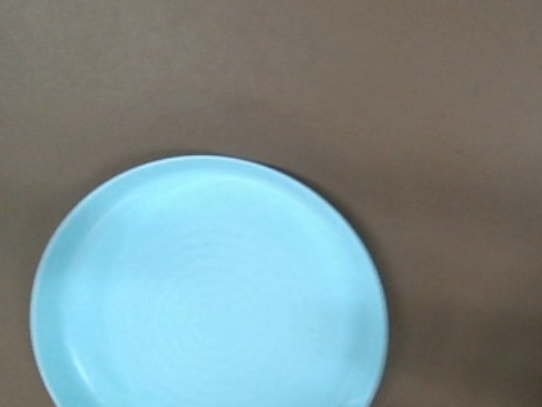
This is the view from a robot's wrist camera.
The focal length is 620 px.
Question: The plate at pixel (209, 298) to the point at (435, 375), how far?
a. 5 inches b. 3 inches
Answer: a. 5 inches

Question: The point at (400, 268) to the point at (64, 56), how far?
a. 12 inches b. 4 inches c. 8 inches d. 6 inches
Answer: c. 8 inches

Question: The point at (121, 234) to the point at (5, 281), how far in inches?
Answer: 3 inches.

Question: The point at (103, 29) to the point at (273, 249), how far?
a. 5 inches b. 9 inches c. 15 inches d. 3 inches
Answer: a. 5 inches

